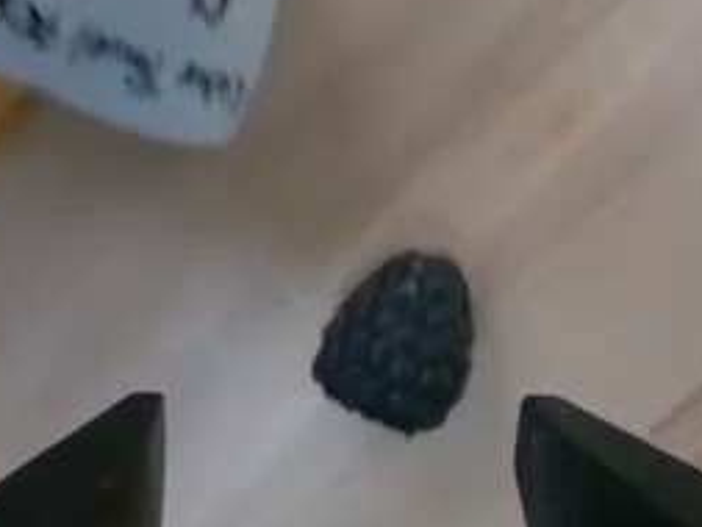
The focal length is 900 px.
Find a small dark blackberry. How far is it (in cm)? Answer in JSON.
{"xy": [392, 359], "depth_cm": 13.1}
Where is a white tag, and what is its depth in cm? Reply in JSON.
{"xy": [120, 9], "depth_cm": 11.0}
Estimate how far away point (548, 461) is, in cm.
9.5
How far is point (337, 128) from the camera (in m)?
0.140
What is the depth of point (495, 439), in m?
0.152
